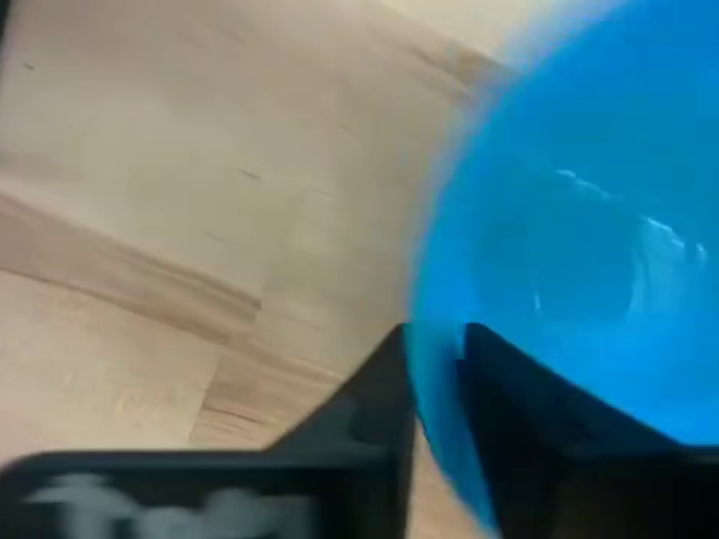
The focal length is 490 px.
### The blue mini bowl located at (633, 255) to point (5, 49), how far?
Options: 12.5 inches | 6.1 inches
6.1 inches

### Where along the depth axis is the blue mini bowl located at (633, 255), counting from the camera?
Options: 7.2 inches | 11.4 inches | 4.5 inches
4.5 inches

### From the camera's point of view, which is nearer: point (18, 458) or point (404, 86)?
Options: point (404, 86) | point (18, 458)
point (404, 86)

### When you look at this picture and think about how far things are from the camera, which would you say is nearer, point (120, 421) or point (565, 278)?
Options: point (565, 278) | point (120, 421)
point (565, 278)

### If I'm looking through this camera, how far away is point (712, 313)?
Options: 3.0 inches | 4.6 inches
4.6 inches

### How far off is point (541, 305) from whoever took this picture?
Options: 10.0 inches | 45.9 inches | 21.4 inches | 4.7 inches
4.7 inches

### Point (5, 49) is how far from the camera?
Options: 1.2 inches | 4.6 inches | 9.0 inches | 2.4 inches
4.6 inches

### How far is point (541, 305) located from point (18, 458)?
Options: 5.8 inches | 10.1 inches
5.8 inches

